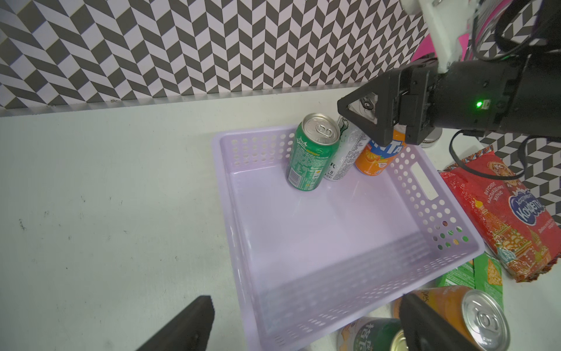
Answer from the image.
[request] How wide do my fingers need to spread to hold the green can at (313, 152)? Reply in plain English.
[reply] Measured across, the green can at (313, 152) comes to 6.2 cm.
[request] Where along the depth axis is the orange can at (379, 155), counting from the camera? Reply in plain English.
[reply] The photo places the orange can at (379, 155) at a depth of 34.8 cm.
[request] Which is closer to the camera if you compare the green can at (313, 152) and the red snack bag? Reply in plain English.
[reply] Between the green can at (313, 152) and the red snack bag, the one more in the foreground is the green can.
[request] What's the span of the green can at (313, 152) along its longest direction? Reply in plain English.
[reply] Measured end to end, the green can at (313, 152) is approximately 12.1 cm.
